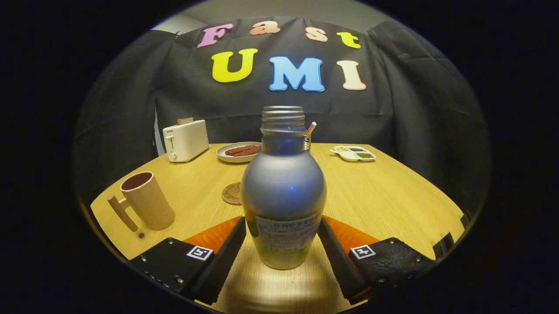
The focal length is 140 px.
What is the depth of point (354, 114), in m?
0.673
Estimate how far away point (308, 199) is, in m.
0.086
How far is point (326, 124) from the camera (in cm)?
71.9
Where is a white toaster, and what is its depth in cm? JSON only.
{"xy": [185, 140], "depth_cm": 48.0}
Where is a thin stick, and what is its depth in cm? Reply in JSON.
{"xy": [310, 129], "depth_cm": 38.3}
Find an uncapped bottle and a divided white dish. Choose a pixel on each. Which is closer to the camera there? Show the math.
Uncapped bottle: at (283, 187), depth ~ 8.4 cm
Divided white dish: at (353, 153), depth ~ 47.4 cm
Comparison: 8.4 < 47.4
Closer: uncapped bottle
